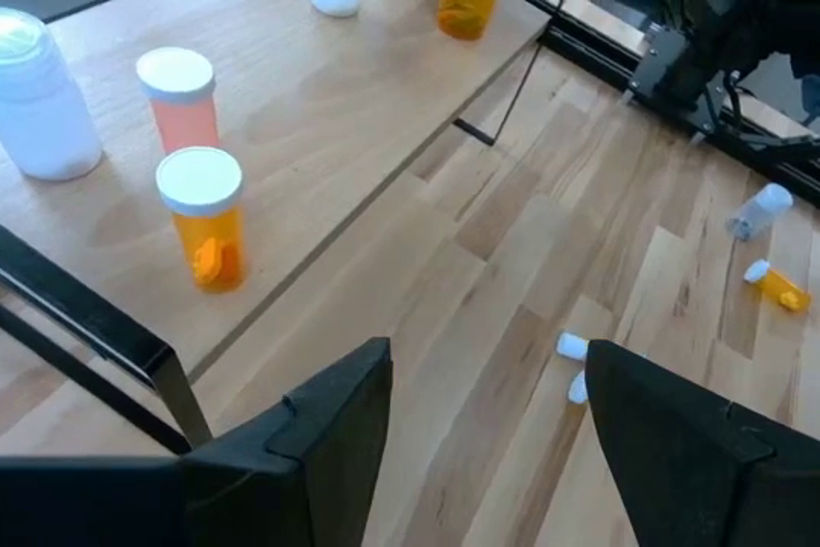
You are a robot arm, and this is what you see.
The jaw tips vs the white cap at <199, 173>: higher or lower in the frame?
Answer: The jaw tips are lower in the frame.
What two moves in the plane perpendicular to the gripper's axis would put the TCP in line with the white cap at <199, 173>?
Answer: Move the gripper 0.096 m to the left and 0.032 m up.
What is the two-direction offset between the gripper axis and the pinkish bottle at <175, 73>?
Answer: The sideways and vertical offset from the gripper's axis to the pinkish bottle at <175, 73> is 0.116 m to the left and 0.065 m up.
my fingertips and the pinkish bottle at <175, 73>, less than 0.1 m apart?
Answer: No.
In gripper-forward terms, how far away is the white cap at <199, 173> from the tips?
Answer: Still 0.069 m.
